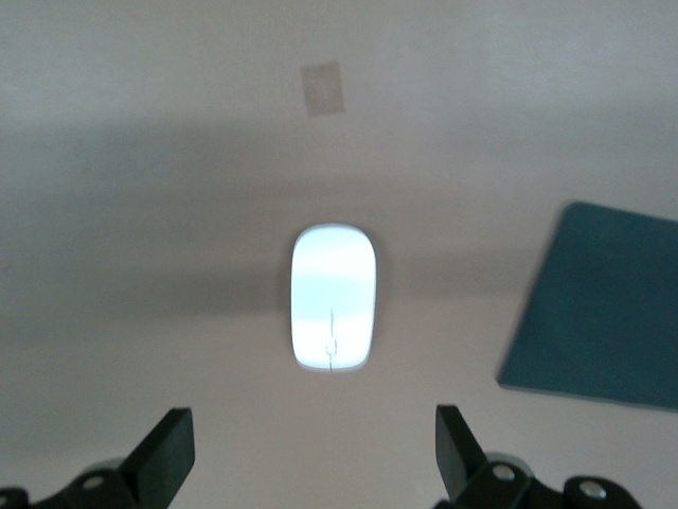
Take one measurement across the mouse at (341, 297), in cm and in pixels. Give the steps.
Physical size: about 6.1 cm
Edges: (290, 295), (375, 299)
Size in the image = sqrt((375 - 290)^2 + (299 - 295)^2) = 85 px
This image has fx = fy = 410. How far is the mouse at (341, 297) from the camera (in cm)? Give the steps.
Depth = focal length * physical size / size in the image = 410 * 6.1 / 85 = 29.4 cm
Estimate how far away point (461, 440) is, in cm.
12.1
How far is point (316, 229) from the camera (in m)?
0.286
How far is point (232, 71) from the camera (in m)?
0.254
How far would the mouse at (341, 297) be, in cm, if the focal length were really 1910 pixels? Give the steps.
Depth = focal length * physical size / size in the image = 1910 * 6.1 / 85 = 137.1 cm
